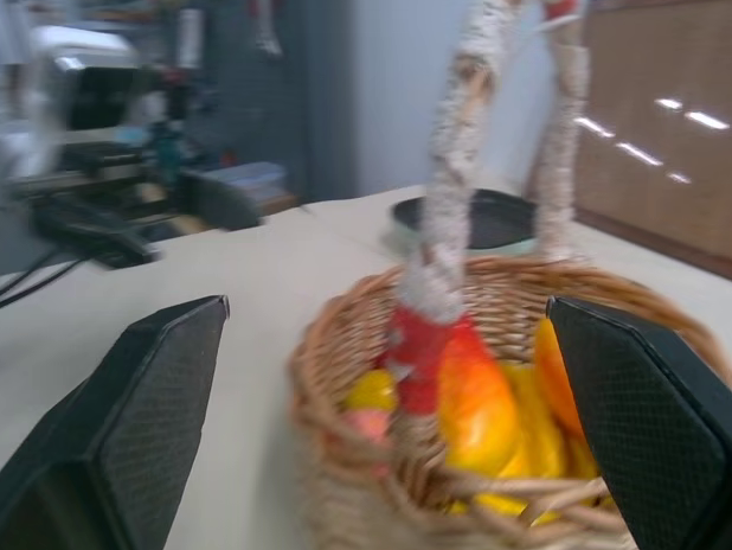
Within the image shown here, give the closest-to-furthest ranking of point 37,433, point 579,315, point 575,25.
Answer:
point 37,433, point 579,315, point 575,25

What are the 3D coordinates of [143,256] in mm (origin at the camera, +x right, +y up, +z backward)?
(-93, 8, -194)

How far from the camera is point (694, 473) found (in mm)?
60

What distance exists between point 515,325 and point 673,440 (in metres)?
0.238

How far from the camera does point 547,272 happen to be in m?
0.281

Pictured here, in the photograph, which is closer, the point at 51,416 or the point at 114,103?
the point at 51,416

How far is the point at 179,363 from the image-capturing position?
77 mm

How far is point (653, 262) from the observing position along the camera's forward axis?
0.561m

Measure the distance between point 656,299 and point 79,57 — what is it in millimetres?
313

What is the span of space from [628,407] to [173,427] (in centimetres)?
7.2

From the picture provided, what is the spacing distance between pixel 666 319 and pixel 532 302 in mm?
71

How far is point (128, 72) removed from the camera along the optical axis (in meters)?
0.223

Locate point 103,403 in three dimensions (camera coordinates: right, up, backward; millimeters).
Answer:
(-34, -17, -61)

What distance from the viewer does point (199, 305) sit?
0.301ft

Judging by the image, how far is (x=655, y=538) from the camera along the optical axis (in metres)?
0.068

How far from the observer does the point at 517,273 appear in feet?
0.947

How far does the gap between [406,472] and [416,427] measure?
0.63 inches

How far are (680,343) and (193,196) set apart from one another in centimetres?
23.1

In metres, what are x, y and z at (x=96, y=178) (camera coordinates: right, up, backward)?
(-0.135, 0.048, -0.231)

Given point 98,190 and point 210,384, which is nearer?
point 210,384

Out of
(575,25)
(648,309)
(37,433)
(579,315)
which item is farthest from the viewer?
(648,309)

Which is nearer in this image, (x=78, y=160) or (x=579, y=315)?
(x=579, y=315)

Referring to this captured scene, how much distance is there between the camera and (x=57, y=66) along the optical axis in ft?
0.670
